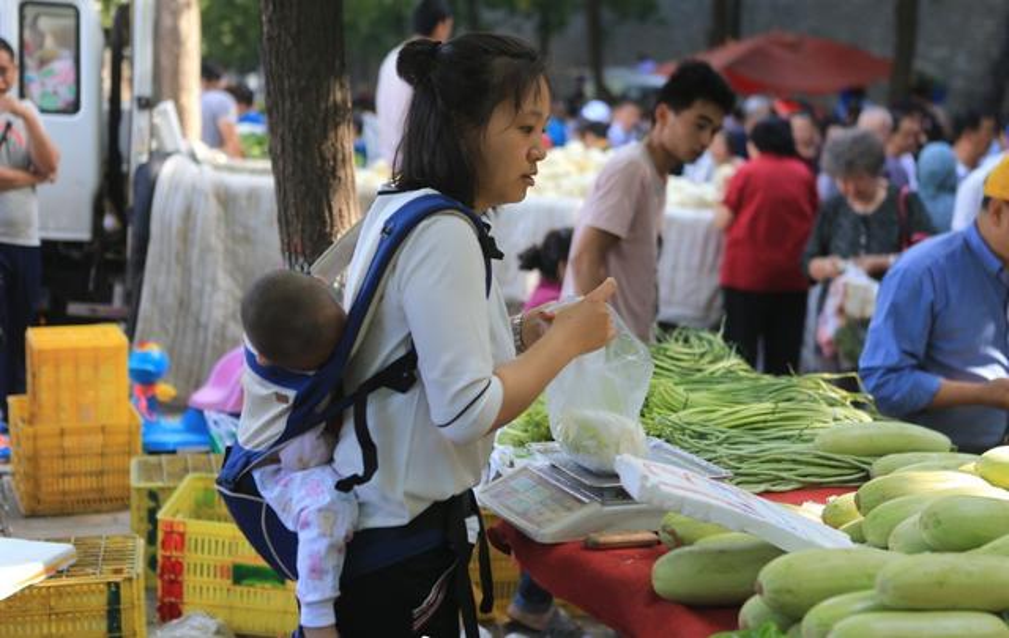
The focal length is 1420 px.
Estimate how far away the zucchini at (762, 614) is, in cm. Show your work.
Edge pixels: (737, 620), (793, 621)
Actual size: about 9.4 cm
Size in the image = sqrt((793 - 737)^2 + (621 - 620)^2) = 56 px
Distance = focal length * actual size / size in the image = 1420 * 9.4 / 56 = 238.4 cm
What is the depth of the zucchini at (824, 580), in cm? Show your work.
Edge pixels: (768, 606), (895, 552)
Actual size: about 22.7 cm
Size in the image = sqrt((895 - 768)^2 + (606 - 552)^2) = 138 px
Distance = focal length * actual size / size in the image = 1420 * 22.7 / 138 = 233.6 cm
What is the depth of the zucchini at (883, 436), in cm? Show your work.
Edge pixels: (813, 442), (945, 435)
Actual size: about 32.5 cm
Size in the image = sqrt((945 - 813)^2 + (442 - 435)^2) = 132 px
Distance = focal length * actual size / size in the image = 1420 * 32.5 / 132 = 349.6 cm
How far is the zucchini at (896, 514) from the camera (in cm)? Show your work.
Edge pixels: (916, 494), (868, 544)
Actual size: about 12.9 cm
Size in the image = sqrt((916 - 868)^2 + (544 - 494)^2) = 69 px
Distance = focal length * actual size / size in the image = 1420 * 12.9 / 69 = 265.5 cm
